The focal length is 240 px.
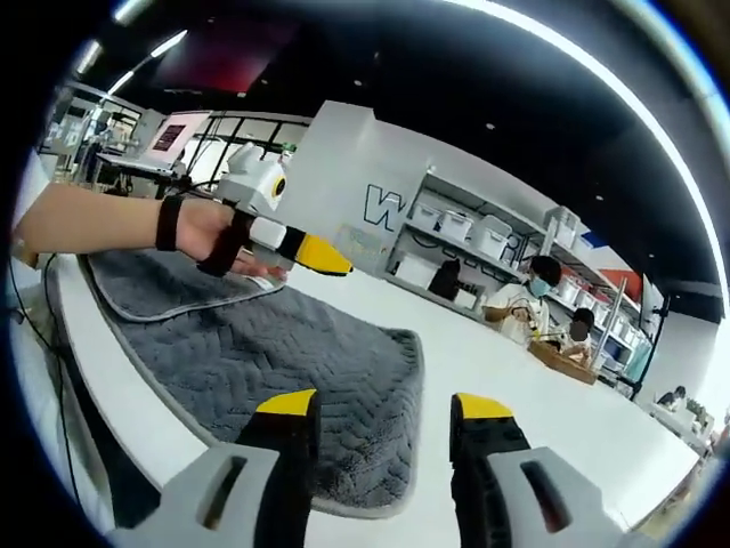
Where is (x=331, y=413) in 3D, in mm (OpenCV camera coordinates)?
(-36, 97, 160)

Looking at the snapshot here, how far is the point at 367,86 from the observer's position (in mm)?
2105

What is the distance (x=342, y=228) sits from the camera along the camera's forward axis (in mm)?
2195

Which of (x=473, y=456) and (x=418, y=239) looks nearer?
(x=473, y=456)

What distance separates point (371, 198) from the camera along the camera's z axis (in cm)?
284.8

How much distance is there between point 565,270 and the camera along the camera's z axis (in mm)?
2657

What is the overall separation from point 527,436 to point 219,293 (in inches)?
16.71

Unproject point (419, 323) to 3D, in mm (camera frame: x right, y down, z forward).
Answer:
(105, 99, 616)

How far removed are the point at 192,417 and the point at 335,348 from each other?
191 millimetres

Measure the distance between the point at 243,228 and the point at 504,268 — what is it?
239.8 cm

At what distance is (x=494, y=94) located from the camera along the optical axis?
1.546 metres

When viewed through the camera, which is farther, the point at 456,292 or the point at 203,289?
the point at 456,292

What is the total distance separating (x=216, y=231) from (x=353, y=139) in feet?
9.750

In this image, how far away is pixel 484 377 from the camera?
386 mm

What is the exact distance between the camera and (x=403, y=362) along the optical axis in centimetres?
31.3

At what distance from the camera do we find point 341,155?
2.634 meters

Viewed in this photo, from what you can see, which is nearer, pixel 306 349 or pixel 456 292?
pixel 306 349
